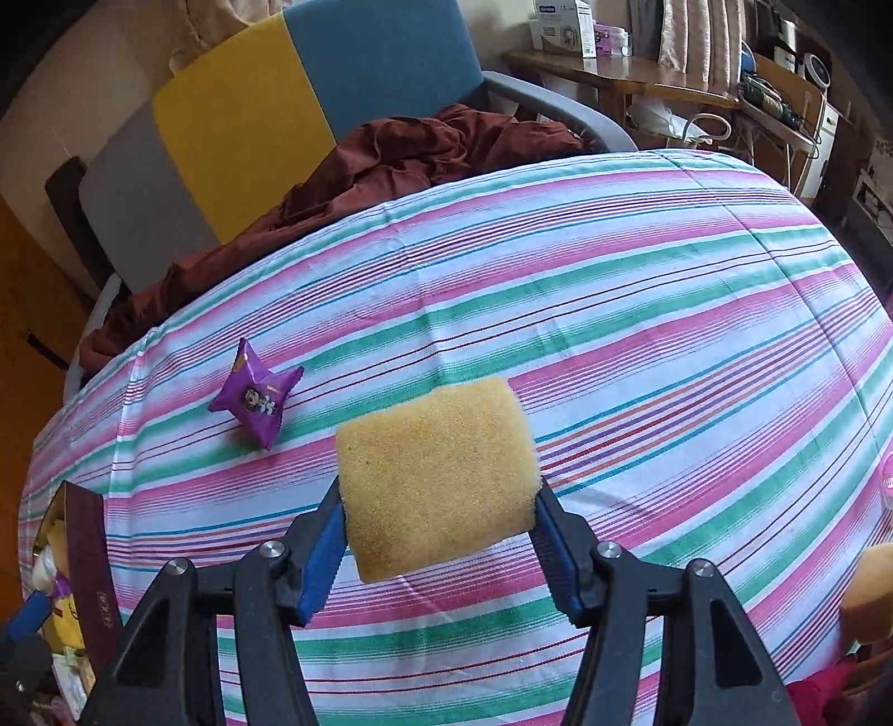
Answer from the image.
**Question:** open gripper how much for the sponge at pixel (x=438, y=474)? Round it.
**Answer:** 0.06m

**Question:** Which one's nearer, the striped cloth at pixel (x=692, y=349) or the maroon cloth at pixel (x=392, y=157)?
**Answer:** the striped cloth

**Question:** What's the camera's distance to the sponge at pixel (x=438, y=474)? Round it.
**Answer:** 0.10m

